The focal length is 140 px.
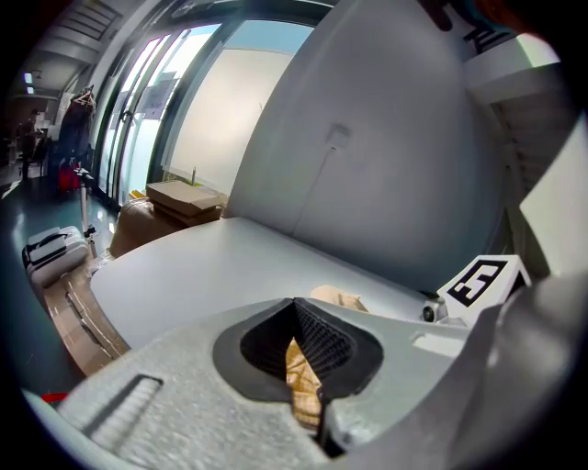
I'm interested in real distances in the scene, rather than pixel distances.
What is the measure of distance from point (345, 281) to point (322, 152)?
0.547 metres

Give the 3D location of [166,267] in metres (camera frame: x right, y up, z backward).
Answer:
(-0.239, -0.068, -0.203)

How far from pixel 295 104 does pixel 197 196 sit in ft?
1.928

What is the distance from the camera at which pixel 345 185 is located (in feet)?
1.998

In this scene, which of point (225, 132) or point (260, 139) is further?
point (225, 132)

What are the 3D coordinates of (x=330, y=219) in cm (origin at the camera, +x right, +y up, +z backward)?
(17.7, 5.7, -65.1)

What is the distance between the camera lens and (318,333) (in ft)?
0.230

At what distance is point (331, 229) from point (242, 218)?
428mm

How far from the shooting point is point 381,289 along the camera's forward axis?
489 mm

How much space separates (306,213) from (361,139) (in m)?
0.448

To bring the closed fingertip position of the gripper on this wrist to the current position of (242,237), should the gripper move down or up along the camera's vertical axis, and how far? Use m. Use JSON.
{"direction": "up", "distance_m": 0.034}

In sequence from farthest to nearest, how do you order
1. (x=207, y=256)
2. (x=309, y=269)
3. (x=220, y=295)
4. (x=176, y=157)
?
(x=176, y=157) → (x=309, y=269) → (x=207, y=256) → (x=220, y=295)

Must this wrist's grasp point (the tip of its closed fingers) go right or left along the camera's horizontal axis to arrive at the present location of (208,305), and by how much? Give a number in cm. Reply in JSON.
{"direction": "left", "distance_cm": 14.4}

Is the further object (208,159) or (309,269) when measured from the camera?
(208,159)

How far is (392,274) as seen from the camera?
0.731 m

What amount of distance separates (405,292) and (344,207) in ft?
1.764

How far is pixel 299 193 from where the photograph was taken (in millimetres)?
623

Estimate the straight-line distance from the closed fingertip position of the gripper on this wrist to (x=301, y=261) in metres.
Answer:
0.359

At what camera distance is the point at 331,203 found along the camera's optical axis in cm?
63.2

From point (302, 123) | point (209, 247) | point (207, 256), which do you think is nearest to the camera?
point (207, 256)

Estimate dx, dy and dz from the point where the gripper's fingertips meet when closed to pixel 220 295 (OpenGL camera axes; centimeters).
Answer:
(-13.7, -5.9, -10.5)

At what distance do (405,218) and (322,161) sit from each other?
0.550 metres

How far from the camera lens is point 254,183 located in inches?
23.82

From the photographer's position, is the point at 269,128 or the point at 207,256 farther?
the point at 269,128

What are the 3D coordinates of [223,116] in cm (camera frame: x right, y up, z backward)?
(-49.4, 82.1, -75.0)

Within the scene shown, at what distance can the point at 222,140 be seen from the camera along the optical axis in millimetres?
803

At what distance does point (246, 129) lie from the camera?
0.780 m
